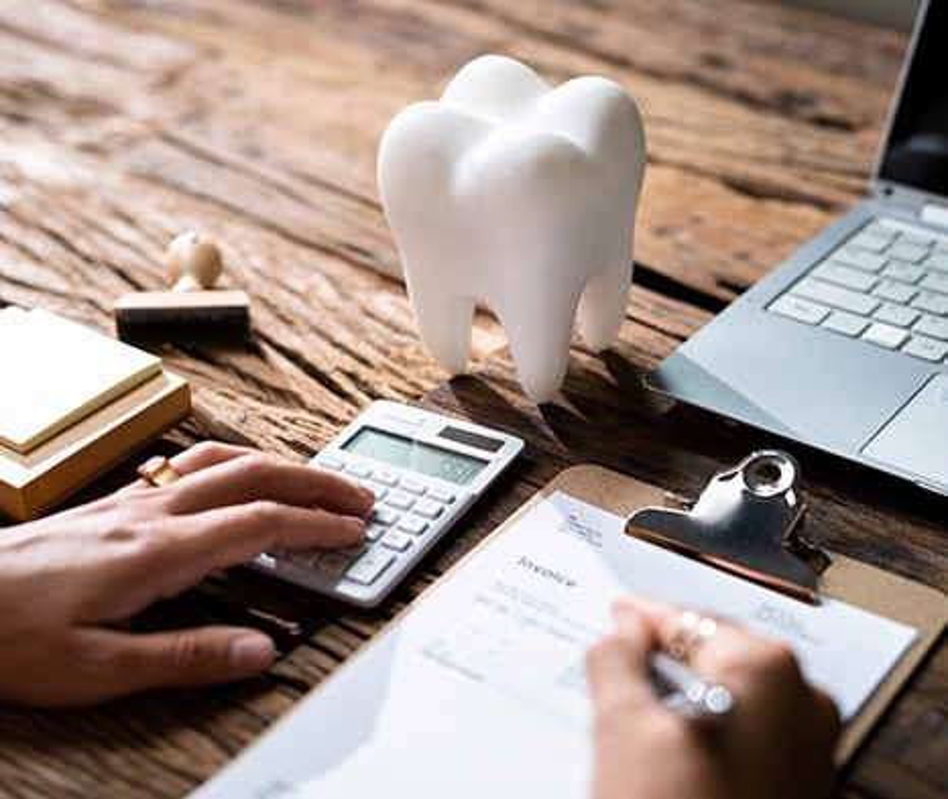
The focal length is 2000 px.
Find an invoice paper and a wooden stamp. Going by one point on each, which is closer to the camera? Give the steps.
Invoice paper: pixel (525, 669), depth: about 88.0 cm
Wooden stamp: pixel (186, 301), depth: about 114.6 cm
Compare the depths: 88.0 < 114.6
Closer: invoice paper
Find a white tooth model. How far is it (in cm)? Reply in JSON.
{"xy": [517, 214], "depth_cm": 98.8}
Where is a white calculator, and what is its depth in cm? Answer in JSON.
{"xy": [405, 497], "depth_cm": 97.9}
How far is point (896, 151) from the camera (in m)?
1.223
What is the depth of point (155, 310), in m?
1.137
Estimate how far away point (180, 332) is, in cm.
114.9
